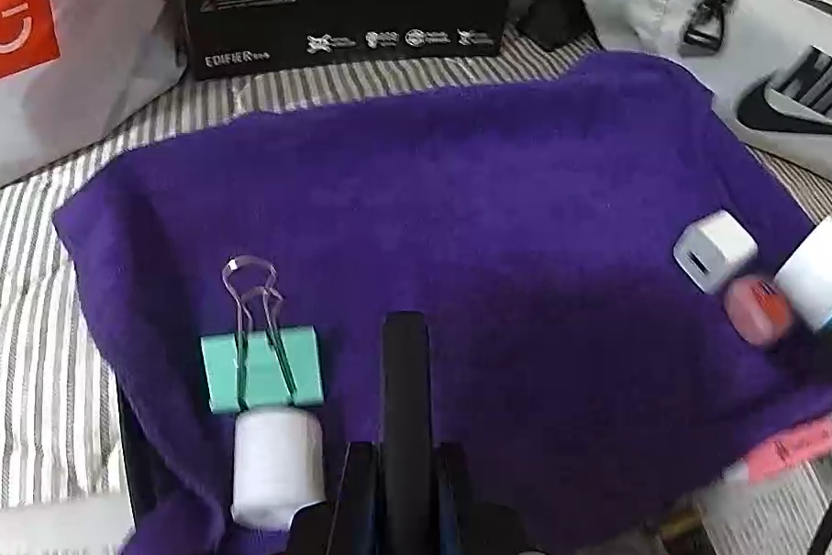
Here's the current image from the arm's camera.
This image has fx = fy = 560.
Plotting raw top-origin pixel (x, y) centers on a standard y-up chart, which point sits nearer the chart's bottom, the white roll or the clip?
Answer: the clip
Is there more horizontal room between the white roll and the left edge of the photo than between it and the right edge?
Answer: no
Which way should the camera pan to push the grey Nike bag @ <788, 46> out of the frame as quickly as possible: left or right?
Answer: left
